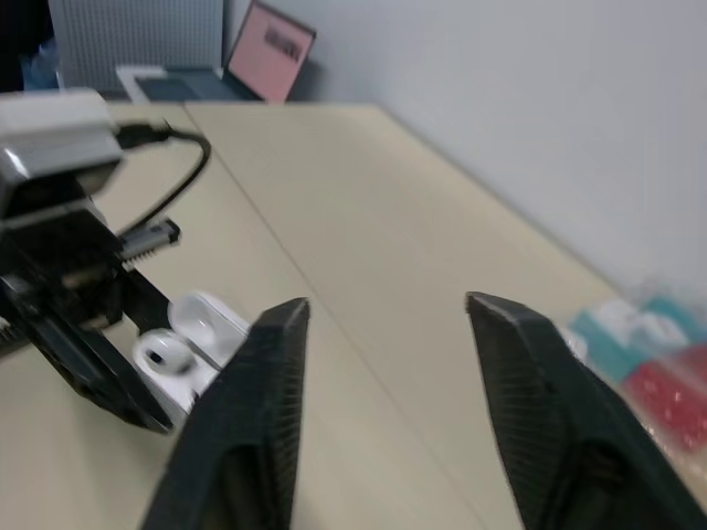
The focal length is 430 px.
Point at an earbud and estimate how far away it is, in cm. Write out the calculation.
Pixel: (168, 353)
Opposite edges: (147, 333), (185, 371)
Span in pixels = √((185 - 147)² + (371 - 333)²) = 54 px
Physical span ≈ 2.3 cm
Distance from the camera = focal length · physical span / span in pixels = 430 · 2.3 / 54 = 18.3 cm
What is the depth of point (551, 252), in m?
0.606
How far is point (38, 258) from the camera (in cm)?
16.9
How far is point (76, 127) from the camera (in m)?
0.162
